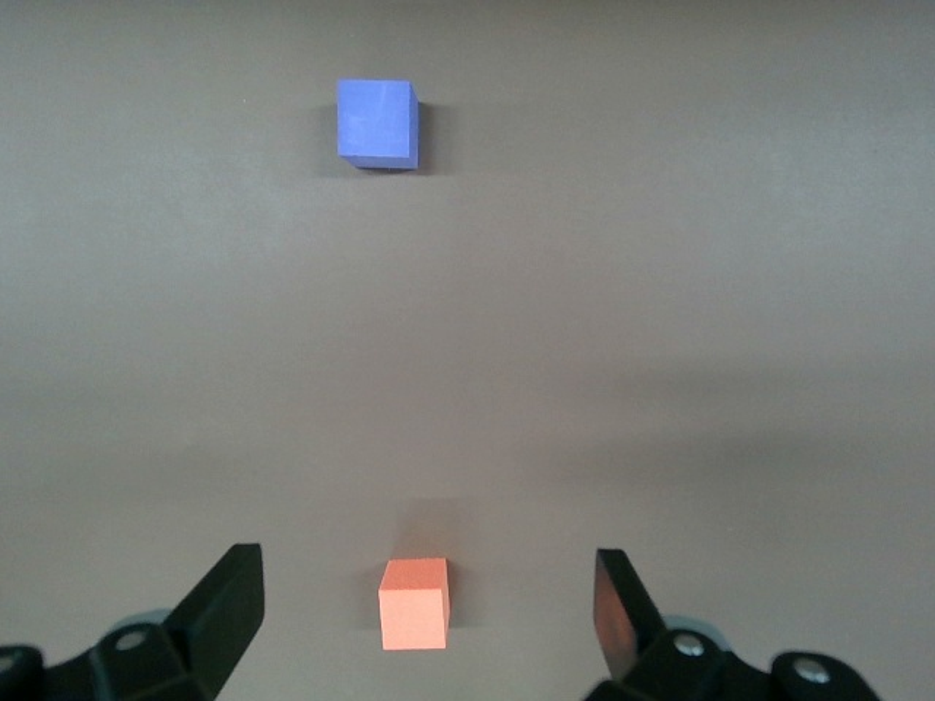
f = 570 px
Going 30 inches along the direction the fingers point: short of the orange block at <415, 602> still? Yes or no?
Answer:
no
What's the along-axis gap between the gripper tips and the purple block at <377, 123>? Roughly is fine.
Answer:
roughly 13 inches
Shift the hand to face the orange block at <415, 602>: how much over and up or down? Roughly is fine.
Answer:
2 inches to the left, 9 inches down
Must the jaws be moved left so they line up with the purple block at <377, 123>? Yes or no?
Answer:
yes
